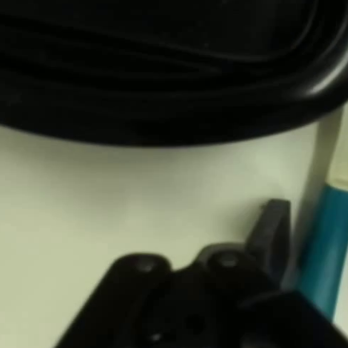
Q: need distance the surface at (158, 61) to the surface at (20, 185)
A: 5.9 centimetres
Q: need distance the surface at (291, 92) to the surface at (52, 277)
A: 10.1 centimetres
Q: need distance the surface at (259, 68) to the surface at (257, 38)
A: 1.1 centimetres
